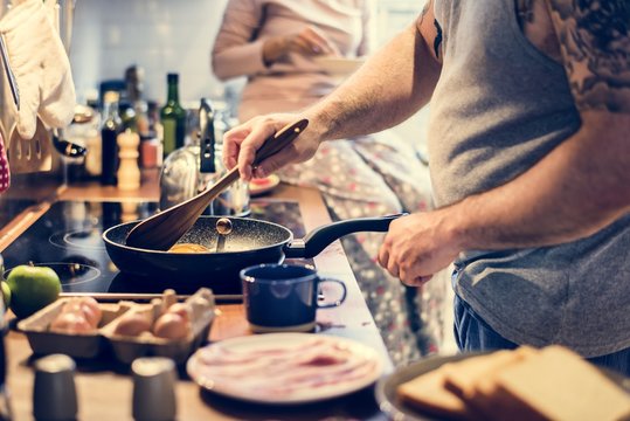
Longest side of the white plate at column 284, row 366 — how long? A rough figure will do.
From one end to the other, the white plate at column 284, row 366 is roughly 0.2 m.

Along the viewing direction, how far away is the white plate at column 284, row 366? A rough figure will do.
The range from the camera to the white plate at column 284, row 366 is 1.7 m.

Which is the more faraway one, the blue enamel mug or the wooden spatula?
Of the blue enamel mug and the wooden spatula, the more remote from the camera is the wooden spatula.

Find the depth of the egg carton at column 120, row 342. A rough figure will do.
From where the picture was taken, the egg carton at column 120, row 342 is about 1.7 m away.

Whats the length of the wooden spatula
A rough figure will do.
The longest measurement of the wooden spatula is around 0.3 m.

